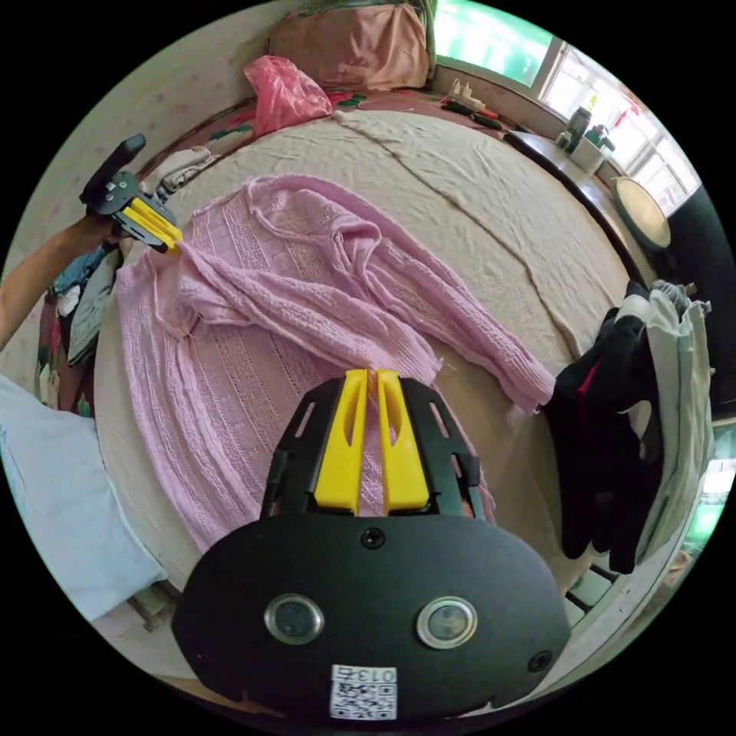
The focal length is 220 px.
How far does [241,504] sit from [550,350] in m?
0.391

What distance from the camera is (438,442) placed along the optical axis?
2.98 inches

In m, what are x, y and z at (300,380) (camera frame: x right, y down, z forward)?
(-0.064, 0.006, 0.192)

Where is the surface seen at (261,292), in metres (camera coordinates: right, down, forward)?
(-0.104, -0.078, 0.182)

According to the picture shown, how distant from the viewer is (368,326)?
176mm

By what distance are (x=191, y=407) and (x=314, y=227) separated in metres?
0.240

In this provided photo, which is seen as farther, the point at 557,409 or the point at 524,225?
the point at 524,225

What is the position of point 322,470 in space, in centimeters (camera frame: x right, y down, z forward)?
(-1.6, 3.2, 6.7)

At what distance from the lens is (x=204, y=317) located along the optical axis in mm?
190

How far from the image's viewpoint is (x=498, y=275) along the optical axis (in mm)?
222

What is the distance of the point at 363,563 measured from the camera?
0.129 feet

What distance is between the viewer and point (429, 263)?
0.659 feet

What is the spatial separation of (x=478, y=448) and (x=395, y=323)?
0.487 ft

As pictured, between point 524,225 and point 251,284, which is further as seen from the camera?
point 524,225

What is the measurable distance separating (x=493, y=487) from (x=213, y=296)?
1.193 ft

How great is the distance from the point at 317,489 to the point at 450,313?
189 mm

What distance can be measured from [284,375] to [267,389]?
0.86 inches

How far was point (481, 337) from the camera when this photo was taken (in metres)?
0.186

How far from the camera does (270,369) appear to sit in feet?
0.633

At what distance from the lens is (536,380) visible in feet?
0.561
